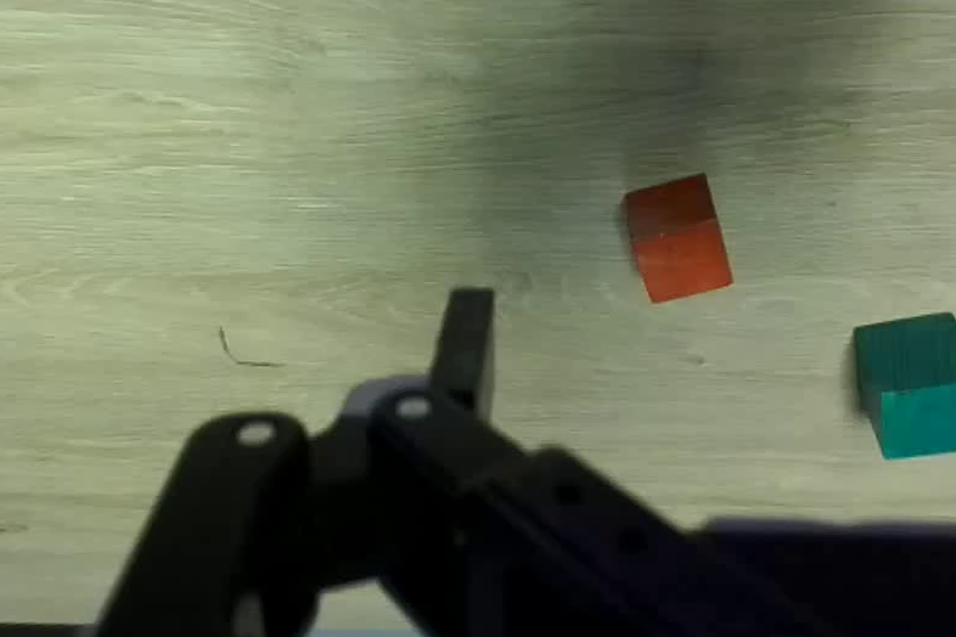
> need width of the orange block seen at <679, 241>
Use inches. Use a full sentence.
Edge to edge, the orange block seen at <679, 241> spans 1.7 inches.
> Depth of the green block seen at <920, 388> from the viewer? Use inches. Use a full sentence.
The camera depth at the green block seen at <920, 388> is 17.0 inches.
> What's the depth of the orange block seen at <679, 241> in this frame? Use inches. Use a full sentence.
The estimated depth of the orange block seen at <679, 241> from the camera is 16.3 inches.
